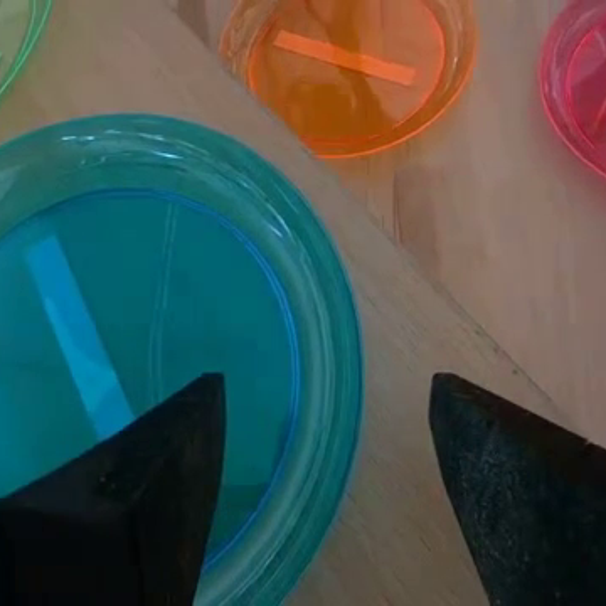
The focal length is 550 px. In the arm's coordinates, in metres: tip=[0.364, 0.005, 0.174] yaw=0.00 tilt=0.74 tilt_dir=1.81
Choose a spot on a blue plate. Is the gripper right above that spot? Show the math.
Blue plate: at (110, 266)
Spot straight below the gripper: (353, 424)
Offset right in the picture: about -0.071 m
Offset up in the picture: about 0.049 m
Picture right, in the arm's axes = (cos(yaw), sin(yaw)) = (cos(0.00), sin(0.00)) = (1.000, 0.000)
Picture up, in the arm's axes = (-sin(yaw), cos(yaw)) = (0.000, 1.000)
Move = offset right * picture right + offset up * picture up = -0.071 * (1.000, 0.000) + 0.049 * (0.000, 1.000) = (-0.071, 0.049) m
Target = tip + move = (0.364, 0.005) + (-0.071, 0.049) = (0.293, 0.054) m
Distance to move = sqrt((-0.071)^2 + 0.049^2) = 0.086 m
Lined up (within 0.02 m)? 0.086 >= 0.02, so no
